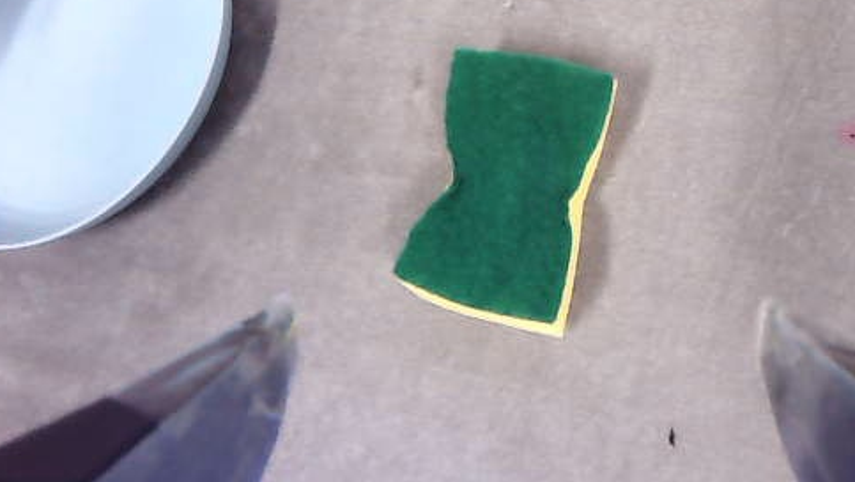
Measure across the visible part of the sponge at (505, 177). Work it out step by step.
Physical size ≈ 10.2 cm
Endpoints: (476, 315), (532, 56)
Size in pixels = sqrt((532 - 476)^2 + (315 - 56)^2) = 265 px
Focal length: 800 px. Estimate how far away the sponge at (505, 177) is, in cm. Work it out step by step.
Depth = focal length * physical size / size in pixels = 800 * 10.2 / 265 = 30.8 cm
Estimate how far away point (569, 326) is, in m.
0.316
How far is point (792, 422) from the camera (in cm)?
9.5
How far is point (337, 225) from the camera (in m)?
0.350
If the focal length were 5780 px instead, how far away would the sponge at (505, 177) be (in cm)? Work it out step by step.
Depth = focal length * physical size / size in pixels = 5780 * 10.2 / 265 = 222.5 cm
